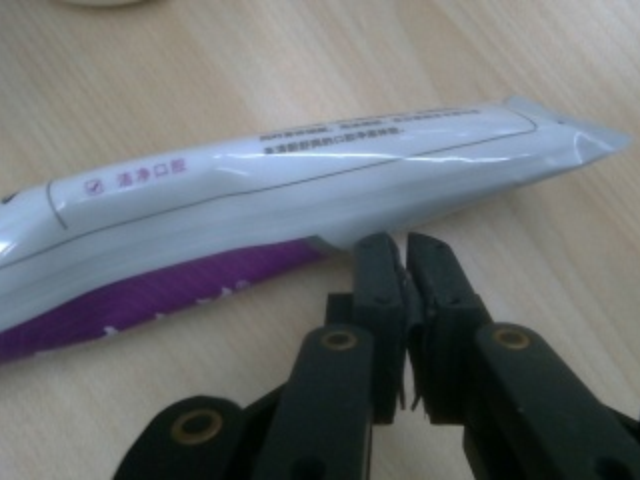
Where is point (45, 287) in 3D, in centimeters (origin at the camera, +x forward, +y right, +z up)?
(10.5, -6.3, -1.1)

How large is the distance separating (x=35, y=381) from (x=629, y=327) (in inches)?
6.50

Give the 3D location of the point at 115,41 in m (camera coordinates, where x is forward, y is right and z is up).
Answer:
(0.127, -0.058, 0.056)

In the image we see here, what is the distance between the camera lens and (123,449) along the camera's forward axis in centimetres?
11.1

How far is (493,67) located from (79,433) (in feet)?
0.512

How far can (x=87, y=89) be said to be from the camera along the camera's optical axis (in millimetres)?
125

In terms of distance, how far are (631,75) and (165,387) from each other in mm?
174

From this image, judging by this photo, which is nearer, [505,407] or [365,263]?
[505,407]

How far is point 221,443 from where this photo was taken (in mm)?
55

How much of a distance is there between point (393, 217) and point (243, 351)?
0.181ft

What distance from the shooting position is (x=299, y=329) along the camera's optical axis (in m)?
0.118

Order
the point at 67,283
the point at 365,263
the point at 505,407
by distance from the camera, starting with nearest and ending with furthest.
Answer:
the point at 505,407, the point at 365,263, the point at 67,283

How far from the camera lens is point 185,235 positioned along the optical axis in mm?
108

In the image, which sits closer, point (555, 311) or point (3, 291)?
point (3, 291)

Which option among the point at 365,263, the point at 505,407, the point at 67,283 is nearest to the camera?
the point at 505,407

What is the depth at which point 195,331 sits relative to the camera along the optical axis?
0.117m

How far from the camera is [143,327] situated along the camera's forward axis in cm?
11.6

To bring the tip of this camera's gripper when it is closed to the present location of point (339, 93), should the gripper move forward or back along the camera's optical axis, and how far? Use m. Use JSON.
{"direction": "forward", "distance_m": 0.019}

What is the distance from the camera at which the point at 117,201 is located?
0.338 ft

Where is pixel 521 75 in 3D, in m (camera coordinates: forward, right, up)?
(0.135, 0.065, 0.054)

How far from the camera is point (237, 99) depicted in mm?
127

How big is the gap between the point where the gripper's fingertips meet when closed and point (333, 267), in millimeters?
18

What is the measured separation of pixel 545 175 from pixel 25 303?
0.123 metres

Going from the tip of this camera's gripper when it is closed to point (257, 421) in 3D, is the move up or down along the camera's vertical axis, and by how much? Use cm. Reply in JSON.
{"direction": "down", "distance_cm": 1.7}

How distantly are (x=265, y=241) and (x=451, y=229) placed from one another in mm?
55

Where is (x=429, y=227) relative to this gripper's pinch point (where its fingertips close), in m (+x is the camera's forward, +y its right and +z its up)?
(0.013, 0.013, 0.012)

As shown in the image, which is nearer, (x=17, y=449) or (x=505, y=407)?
(x=505, y=407)
